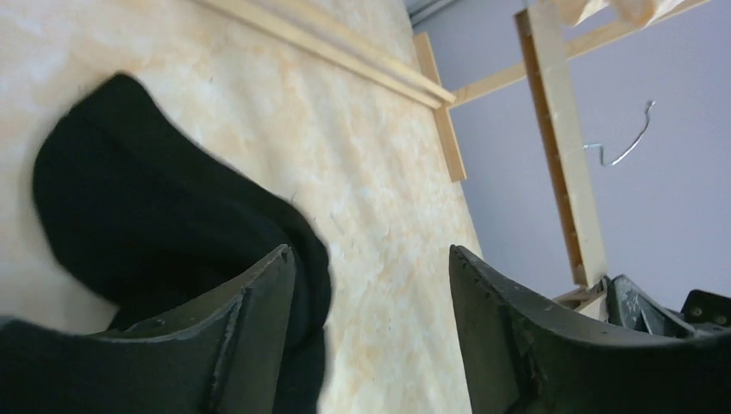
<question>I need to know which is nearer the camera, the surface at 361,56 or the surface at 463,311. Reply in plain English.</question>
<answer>I'd say the surface at 463,311.</answer>
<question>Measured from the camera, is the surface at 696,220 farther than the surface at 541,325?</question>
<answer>Yes.</answer>
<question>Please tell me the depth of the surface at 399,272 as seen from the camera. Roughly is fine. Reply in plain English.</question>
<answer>Approximately 42 centimetres.</answer>
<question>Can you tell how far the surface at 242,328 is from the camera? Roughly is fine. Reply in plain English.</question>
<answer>Its depth is about 9 centimetres.</answer>
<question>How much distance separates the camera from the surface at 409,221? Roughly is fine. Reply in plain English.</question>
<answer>About 47 centimetres from the camera.</answer>
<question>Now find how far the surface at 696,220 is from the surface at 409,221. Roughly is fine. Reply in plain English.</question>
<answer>Somewhere around 45 centimetres.</answer>
